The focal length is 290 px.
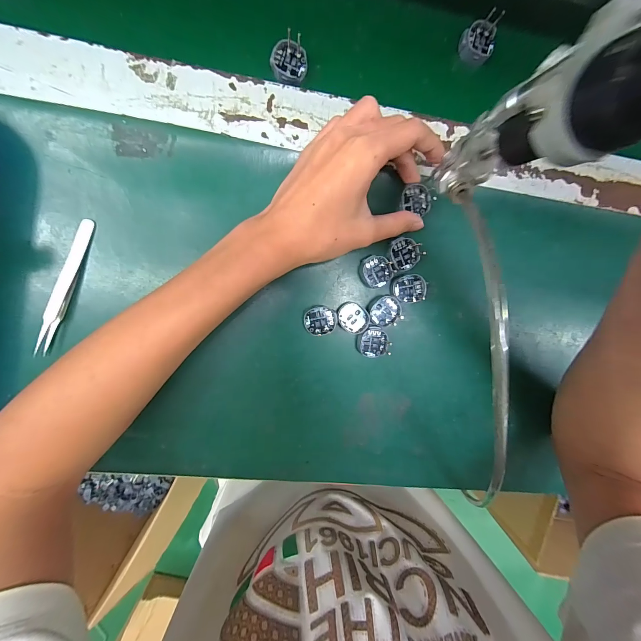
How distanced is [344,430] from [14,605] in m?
0.222

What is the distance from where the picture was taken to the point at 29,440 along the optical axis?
176mm

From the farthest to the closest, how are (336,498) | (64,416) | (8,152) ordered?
(336,498) > (8,152) > (64,416)

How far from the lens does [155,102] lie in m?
0.223

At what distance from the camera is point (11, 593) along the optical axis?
0.148 meters

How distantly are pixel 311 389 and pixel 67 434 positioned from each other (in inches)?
6.85

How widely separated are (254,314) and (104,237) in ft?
0.433

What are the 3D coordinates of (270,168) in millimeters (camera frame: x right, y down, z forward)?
(-41, -126, 239)

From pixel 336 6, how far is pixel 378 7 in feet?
0.117

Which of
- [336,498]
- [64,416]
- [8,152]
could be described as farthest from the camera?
[336,498]

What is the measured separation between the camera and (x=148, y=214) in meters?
0.228

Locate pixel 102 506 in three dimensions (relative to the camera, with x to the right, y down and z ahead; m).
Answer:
(-0.646, 0.551, 0.850)

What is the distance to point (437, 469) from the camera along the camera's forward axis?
28.6cm

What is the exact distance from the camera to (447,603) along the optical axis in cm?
19.8

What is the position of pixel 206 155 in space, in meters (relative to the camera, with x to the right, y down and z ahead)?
(-0.089, -0.129, 0.226)

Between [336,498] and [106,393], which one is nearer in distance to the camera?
[106,393]

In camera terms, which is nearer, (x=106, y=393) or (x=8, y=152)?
(x=106, y=393)

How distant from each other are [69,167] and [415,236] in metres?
0.281

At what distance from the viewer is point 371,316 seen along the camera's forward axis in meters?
0.255

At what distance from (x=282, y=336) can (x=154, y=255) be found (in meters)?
0.124

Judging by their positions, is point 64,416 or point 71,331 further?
point 71,331

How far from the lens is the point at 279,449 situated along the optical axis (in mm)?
269

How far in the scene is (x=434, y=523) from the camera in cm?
28.2
